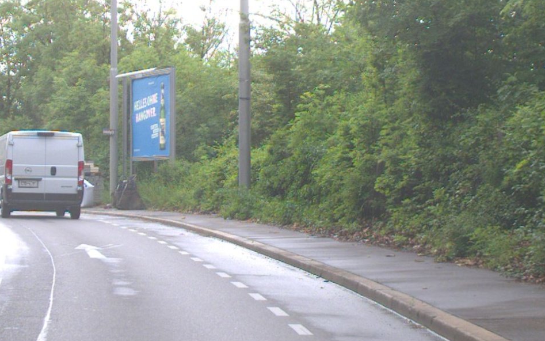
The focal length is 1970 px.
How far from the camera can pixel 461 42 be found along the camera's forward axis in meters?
28.6

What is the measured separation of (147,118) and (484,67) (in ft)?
120

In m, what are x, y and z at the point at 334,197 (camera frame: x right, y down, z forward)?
(1.19, 0.53, 38.13)

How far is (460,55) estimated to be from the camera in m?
29.0

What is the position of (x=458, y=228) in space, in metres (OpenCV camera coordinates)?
(2.64, 0.82, 28.23)

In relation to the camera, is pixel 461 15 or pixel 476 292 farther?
pixel 461 15

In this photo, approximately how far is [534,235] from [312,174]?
56.5 feet

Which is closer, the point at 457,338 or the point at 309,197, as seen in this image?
the point at 457,338

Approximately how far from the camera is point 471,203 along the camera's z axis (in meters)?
27.7

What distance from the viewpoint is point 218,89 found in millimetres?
63528

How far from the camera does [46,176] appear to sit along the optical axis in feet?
162

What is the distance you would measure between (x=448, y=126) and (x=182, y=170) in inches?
1217

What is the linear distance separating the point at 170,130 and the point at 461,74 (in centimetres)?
3455

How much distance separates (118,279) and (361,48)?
20.7 meters

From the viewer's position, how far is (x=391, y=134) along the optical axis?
114 ft

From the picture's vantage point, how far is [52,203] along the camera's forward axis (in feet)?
162

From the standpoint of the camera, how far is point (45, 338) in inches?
603

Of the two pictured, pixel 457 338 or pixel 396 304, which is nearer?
pixel 457 338

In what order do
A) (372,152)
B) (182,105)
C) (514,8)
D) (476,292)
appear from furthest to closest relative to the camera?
(182,105) → (372,152) → (514,8) → (476,292)

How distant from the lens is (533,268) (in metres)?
21.7

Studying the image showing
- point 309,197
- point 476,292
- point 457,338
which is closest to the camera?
point 457,338

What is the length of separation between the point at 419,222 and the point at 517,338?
51.8ft

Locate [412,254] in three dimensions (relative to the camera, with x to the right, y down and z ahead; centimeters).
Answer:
(186, 111, 2639)
